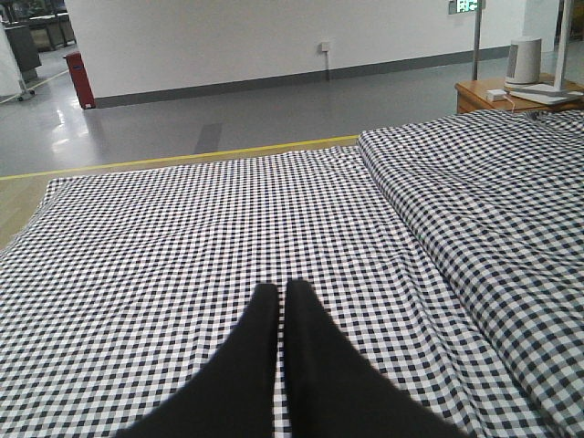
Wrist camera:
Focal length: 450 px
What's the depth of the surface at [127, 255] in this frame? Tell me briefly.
1.055 meters from the camera.
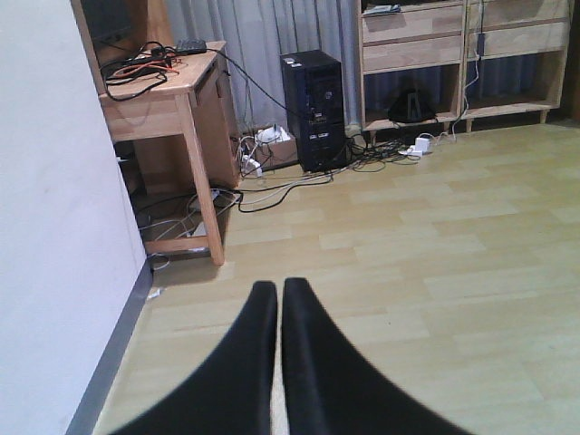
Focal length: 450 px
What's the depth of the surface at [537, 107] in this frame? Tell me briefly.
2.758 meters from the camera.
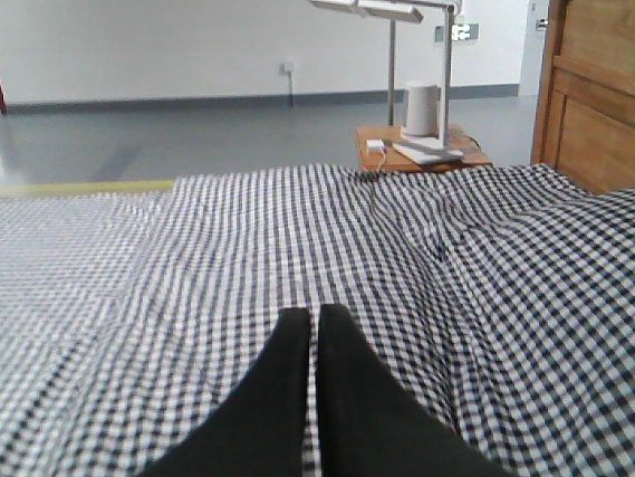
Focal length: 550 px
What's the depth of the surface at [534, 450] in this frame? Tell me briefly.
0.649 meters from the camera.
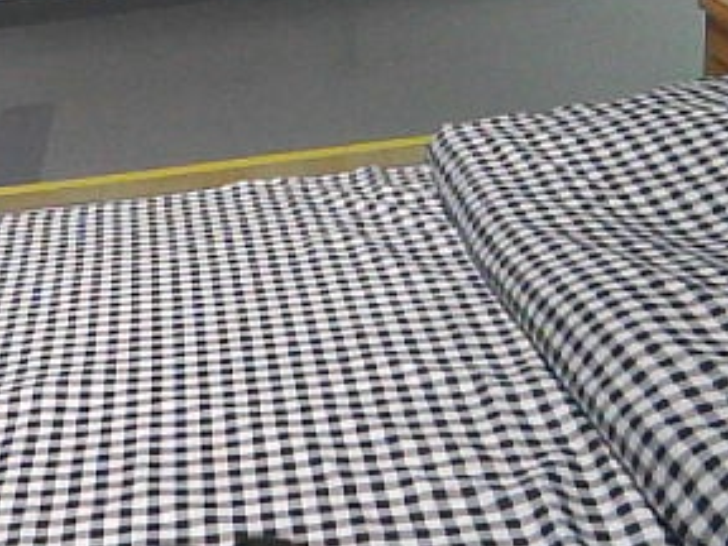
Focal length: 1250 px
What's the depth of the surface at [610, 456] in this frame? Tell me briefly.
0.929 meters from the camera.
